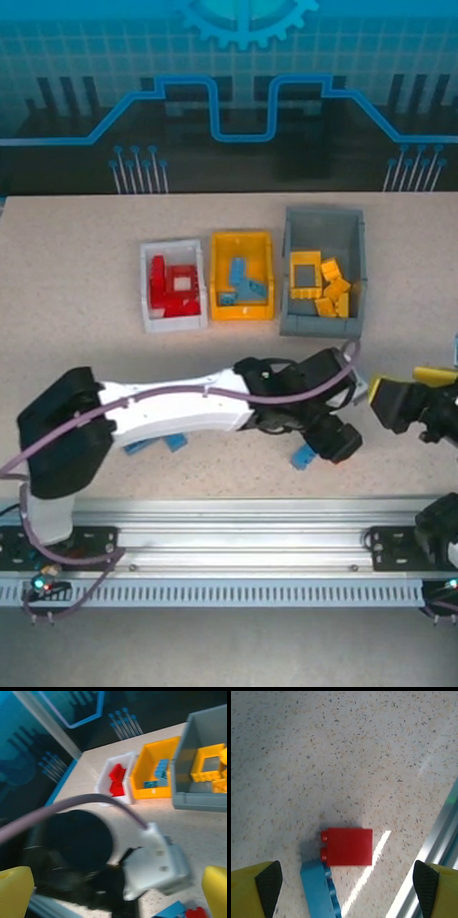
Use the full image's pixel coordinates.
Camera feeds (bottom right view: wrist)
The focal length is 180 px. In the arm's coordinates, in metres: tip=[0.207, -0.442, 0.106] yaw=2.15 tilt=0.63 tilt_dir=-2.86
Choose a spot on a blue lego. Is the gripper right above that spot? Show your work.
Blue lego: pixel (319, 892)
Spot straight below the gripper: (333, 855)
Error right in the image ≈ -0.011 m
Error up in the image ≈ -0.029 m
Image right, in the arm's axes = (cos(yaw), sin(yaw)) = (cos(2.15), sin(2.15)) = (-0.547, 0.837)
Image up, in the arm's axes = (-sin(yaw), cos(yaw)) = (-0.837, -0.547)
Move = error right × image right + error up × image up = -0.011 × (-0.547, 0.837) + (-0.029) × (-0.837, -0.547) = (0.030, 0.007) m
New position = tip + move = (0.207, -0.442) + (0.030, 0.007) = (0.237, -0.435) m
Distance to move = √(0.030² + 0.007²) = 0.031 m
Lined up (within 0.02 m)? 0.031 ≥ 0.02, so no
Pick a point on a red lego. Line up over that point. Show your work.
Red lego: pixel (347, 846)
Spot straight below the gripper: (333, 855)
Error right in the image ≈ 0.012 m
Error up in the image ≈ 0.007 m
Image right, in the arm's axes = (cos(yaw), sin(yaw)) = (cos(2.15), sin(2.15)) = (-0.547, 0.837)
Image up, in the arm's axes = (-sin(yaw), cos(yaw)) = (-0.837, -0.547)
Move = error right × image right + error up × image up = 0.012 × (-0.547, 0.837) + 0.007 × (-0.837, -0.547) = (-0.012, 0.006) m
New position = tip + move = (0.207, -0.442) + (-0.012, 0.006) = (0.195, -0.436) m
Distance to move = √((-0.012)² + 0.006²) = 0.013 m
Lined up already (within 0.02 m)? 0.013 < 0.02, so yes
